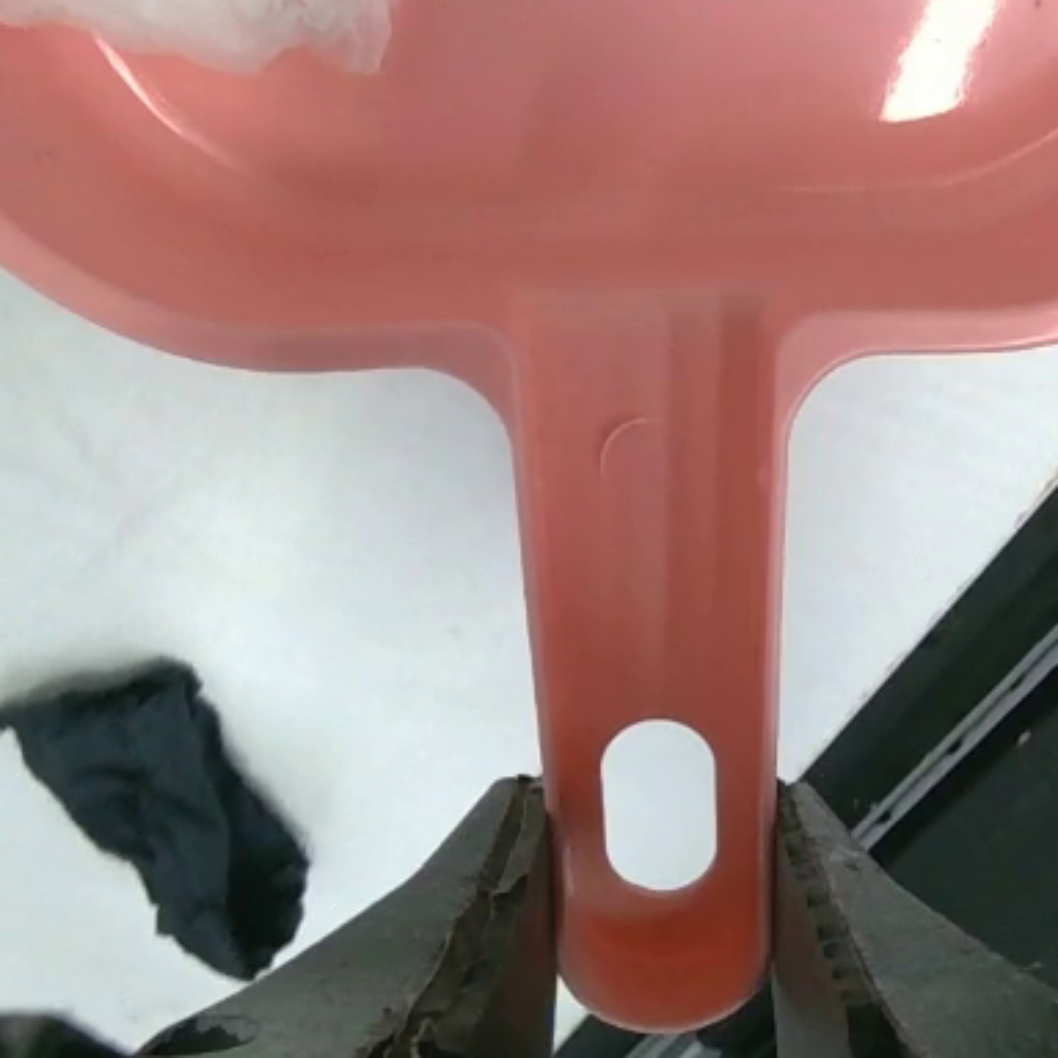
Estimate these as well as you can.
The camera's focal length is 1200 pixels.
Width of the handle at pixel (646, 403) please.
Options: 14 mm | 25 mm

25 mm

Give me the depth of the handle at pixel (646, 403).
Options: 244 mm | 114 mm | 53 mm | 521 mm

114 mm

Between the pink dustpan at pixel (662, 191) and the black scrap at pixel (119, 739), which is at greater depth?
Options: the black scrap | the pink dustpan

the black scrap

